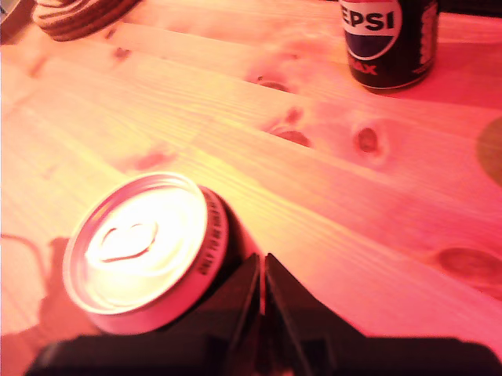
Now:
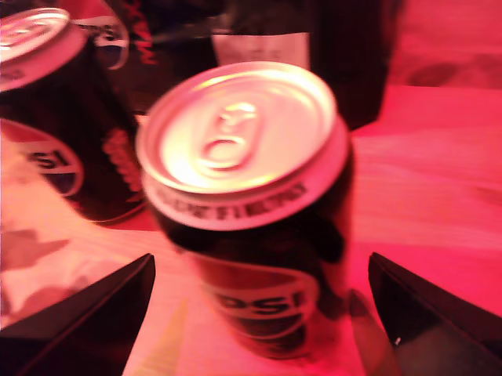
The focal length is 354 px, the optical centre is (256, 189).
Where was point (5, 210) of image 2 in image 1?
[288, 75]
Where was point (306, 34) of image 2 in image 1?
out of view
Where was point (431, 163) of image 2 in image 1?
out of view
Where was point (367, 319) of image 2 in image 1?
out of view
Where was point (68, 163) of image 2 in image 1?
[393, 26]
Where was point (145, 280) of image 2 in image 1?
on the gripper
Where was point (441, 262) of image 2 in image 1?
out of view
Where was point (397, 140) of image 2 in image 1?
out of view
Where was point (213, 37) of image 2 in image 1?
out of view
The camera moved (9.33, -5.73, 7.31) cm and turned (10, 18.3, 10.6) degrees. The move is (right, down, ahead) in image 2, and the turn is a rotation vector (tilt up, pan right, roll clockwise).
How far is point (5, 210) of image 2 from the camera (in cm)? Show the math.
Match in image 1: (288, 75)
Lens distortion: small
Without the rotation = (288, 75) rotated by (-10, -18.3, -10.6) degrees = (159, 145)
Disparity in x = 159 - 5 = 154 px
Pixels from centre = 159 - 256 = -97 px
Depth = (focal length * move right - pixels from centre * move ahead) / disparity = (354 * 9.33 - (-97) * 7.31) / 154 = (3302.82 - (-709.07)) / 154 = 4011.89 / 154 = 26.1 cm
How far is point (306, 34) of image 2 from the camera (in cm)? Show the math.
Match in image 1: out of view, so can't triangulate
Depth by eye ~ 20.6 cm
